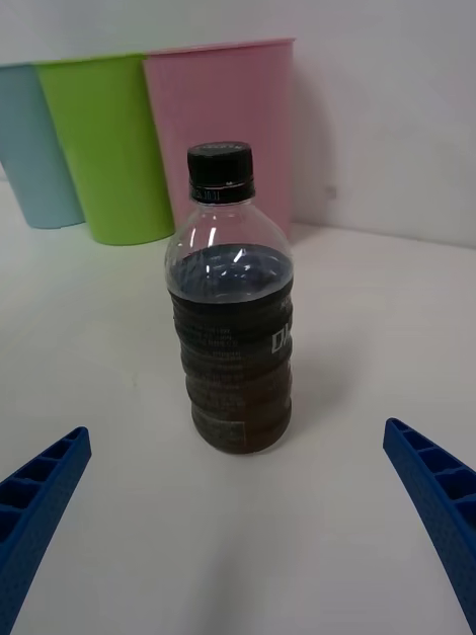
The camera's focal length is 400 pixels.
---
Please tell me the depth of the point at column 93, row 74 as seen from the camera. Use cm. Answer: 43 cm
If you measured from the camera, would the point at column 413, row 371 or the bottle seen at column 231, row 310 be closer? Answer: the bottle seen at column 231, row 310
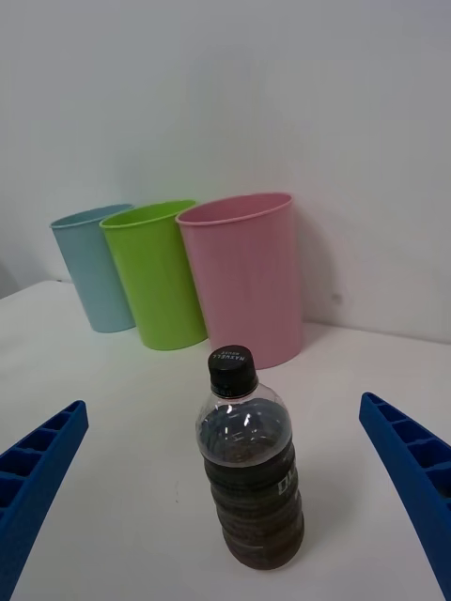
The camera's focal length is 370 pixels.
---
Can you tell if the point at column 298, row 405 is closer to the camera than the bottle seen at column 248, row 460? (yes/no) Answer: no
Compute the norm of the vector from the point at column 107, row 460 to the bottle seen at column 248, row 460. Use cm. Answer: 25 cm
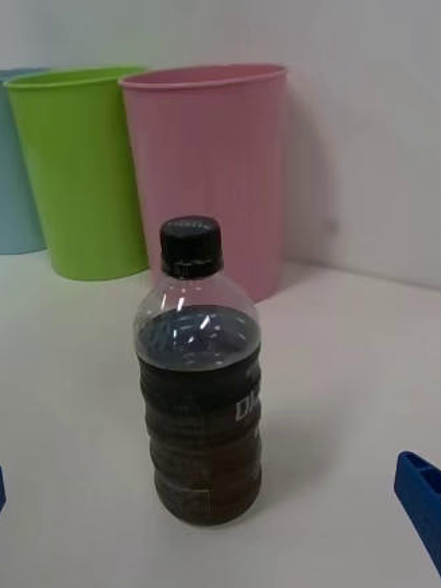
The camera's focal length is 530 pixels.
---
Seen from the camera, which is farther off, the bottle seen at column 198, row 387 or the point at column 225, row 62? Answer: the point at column 225, row 62
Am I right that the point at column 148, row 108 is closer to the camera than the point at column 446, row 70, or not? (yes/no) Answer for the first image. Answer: no
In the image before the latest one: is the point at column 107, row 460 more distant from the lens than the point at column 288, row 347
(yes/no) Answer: no
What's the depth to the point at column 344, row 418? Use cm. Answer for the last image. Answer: 40 cm
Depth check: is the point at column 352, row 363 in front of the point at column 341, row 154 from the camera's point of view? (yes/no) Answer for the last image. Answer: yes
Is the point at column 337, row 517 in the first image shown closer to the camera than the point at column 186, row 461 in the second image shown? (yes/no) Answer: yes
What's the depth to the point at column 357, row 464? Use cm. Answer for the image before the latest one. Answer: 36 cm
